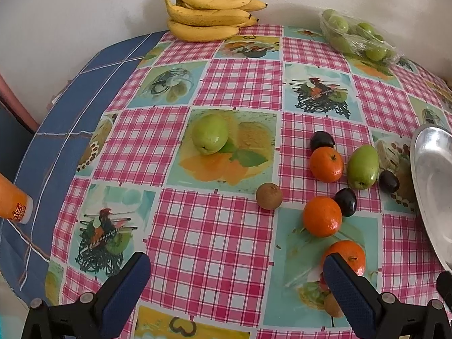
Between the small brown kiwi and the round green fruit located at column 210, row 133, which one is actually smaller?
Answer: small brown kiwi
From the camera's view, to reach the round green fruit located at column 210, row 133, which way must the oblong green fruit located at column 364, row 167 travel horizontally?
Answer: left
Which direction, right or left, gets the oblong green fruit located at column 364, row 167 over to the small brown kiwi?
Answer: left
